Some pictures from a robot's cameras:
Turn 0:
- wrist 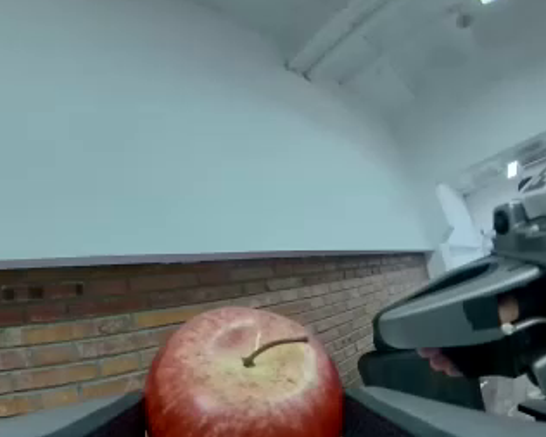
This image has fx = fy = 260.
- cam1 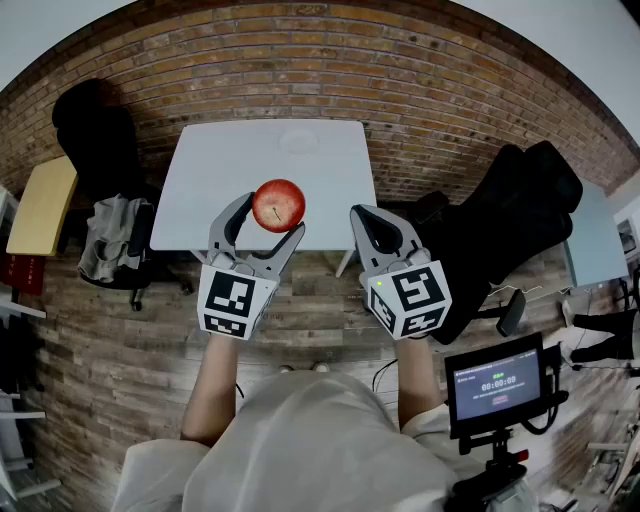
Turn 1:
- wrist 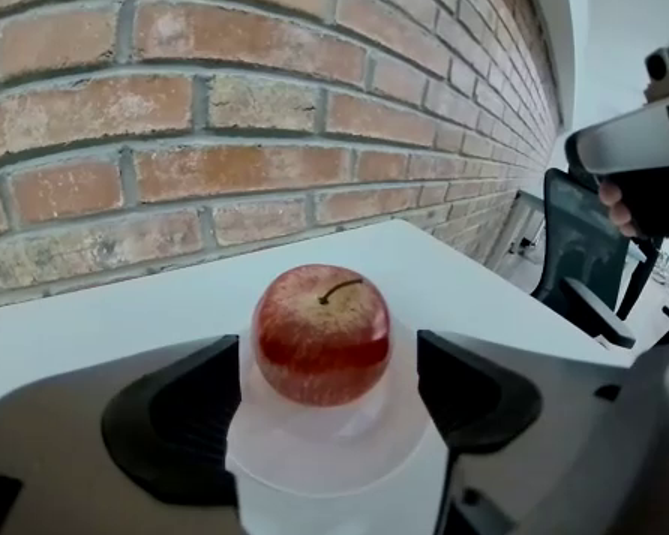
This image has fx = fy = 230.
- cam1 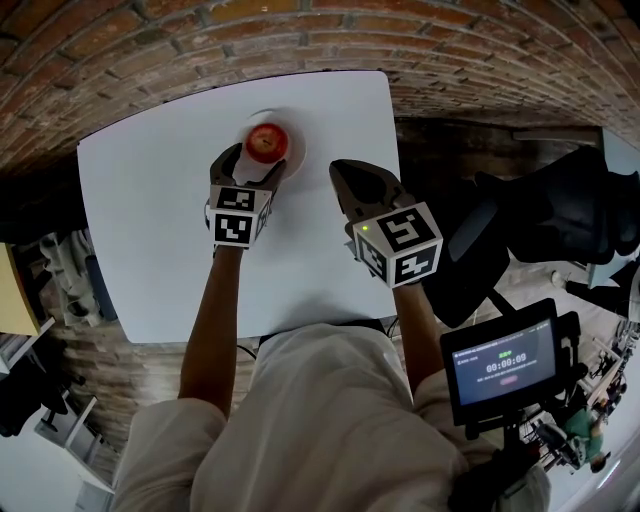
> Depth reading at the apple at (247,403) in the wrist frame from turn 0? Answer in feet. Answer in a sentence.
It's roughly 0.2 feet from the lens.
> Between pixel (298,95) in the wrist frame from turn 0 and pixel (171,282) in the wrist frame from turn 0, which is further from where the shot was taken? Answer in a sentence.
Pixel (298,95) in the wrist frame from turn 0 lies farther out.
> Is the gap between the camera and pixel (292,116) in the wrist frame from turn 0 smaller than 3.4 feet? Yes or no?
no
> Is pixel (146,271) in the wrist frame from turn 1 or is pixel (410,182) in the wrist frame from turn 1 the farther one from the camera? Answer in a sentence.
Pixel (410,182) in the wrist frame from turn 1 is farther.
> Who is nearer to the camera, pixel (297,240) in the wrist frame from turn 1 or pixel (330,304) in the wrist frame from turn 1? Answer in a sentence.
Pixel (330,304) in the wrist frame from turn 1 is in front.
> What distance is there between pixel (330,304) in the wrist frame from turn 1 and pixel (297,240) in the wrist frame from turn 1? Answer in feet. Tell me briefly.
Straight line: 0.7 feet.
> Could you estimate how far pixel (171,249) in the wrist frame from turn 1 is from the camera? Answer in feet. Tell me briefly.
About 0.6 feet.
